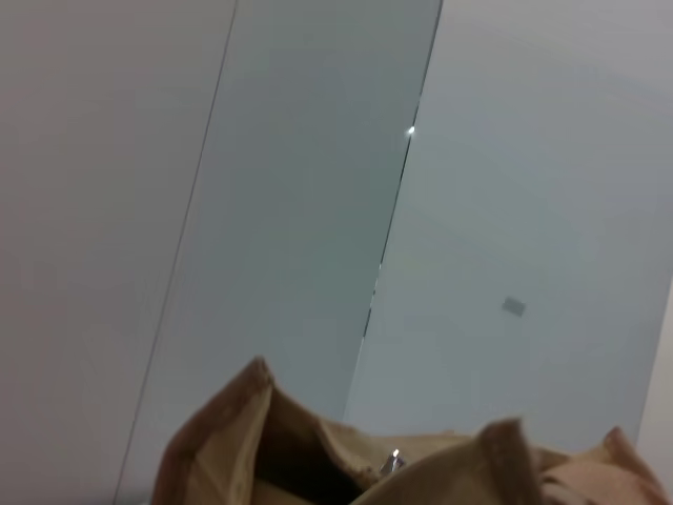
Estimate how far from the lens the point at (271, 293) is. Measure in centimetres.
Approx. 72 centimetres.
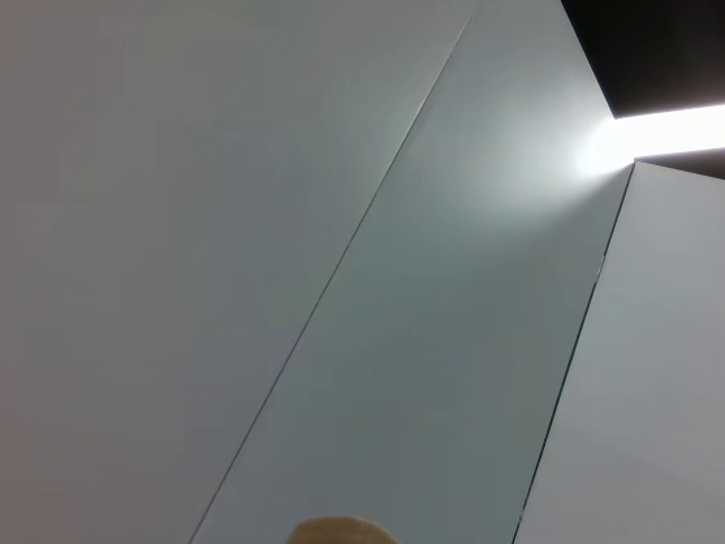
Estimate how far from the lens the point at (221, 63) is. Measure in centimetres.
Approx. 57 centimetres.
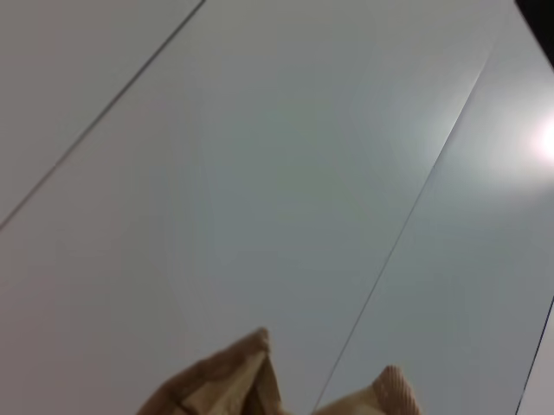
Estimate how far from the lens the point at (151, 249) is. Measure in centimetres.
Approx. 49 centimetres.
